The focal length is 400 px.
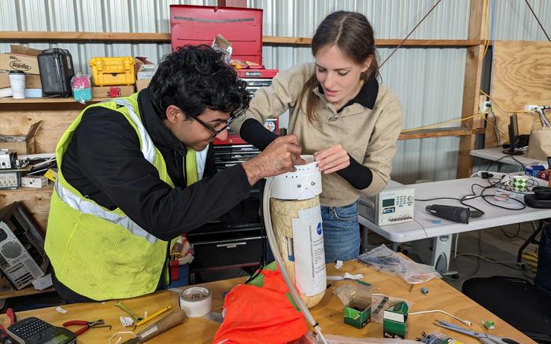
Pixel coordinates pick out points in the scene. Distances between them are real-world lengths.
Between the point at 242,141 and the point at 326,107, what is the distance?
129cm

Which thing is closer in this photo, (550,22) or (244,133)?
(244,133)

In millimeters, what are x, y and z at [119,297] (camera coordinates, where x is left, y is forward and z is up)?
(443, 1141, -356)

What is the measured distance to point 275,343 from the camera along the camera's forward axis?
2.84 ft

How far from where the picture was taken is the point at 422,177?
3.87 m

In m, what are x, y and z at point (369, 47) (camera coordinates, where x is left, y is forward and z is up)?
(-0.30, 1.28, 0.40)

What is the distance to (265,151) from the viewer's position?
996mm

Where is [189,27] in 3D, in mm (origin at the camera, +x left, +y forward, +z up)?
(541, 2523, 907)

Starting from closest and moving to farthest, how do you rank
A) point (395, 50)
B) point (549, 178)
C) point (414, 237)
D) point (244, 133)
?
point (244, 133) < point (414, 237) < point (549, 178) < point (395, 50)

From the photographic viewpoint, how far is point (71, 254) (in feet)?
3.70

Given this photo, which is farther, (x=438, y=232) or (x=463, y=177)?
(x=463, y=177)

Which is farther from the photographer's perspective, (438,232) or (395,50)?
(395,50)

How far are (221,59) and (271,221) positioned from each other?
45 centimetres

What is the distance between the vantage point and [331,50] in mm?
1244

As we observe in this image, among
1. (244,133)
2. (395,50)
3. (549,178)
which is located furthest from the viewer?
(395,50)

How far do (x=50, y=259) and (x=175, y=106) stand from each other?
646mm

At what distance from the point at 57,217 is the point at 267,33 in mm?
2377

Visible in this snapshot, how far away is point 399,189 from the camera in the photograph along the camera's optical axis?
75.3 inches

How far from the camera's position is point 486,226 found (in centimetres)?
192

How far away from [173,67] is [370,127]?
709mm

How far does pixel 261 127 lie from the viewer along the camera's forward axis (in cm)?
134

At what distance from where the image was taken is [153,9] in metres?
2.86

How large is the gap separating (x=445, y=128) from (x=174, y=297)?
3379mm
